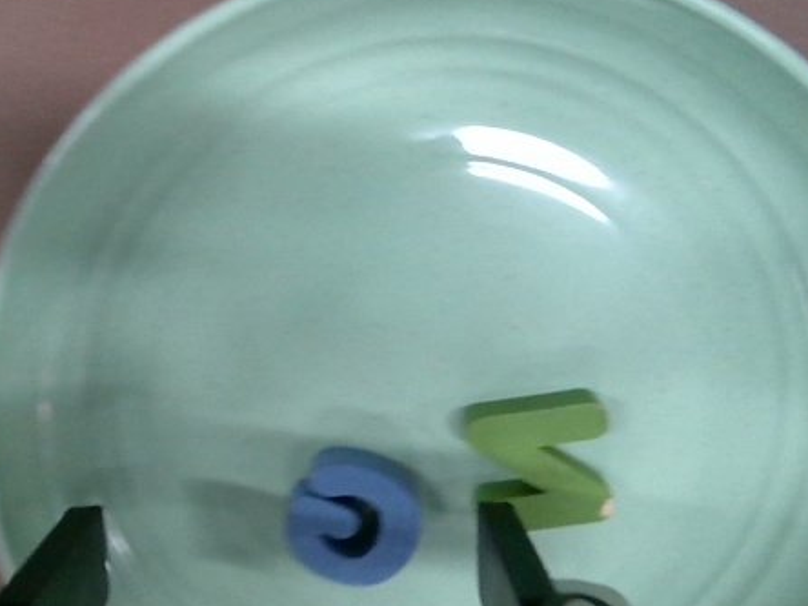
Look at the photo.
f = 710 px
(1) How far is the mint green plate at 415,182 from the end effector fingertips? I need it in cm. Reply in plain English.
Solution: It measures 8.3 cm.
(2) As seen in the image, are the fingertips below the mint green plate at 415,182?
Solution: Yes.
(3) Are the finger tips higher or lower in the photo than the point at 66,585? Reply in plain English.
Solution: In the photo, the finger tips appear higher than the point at 66,585.
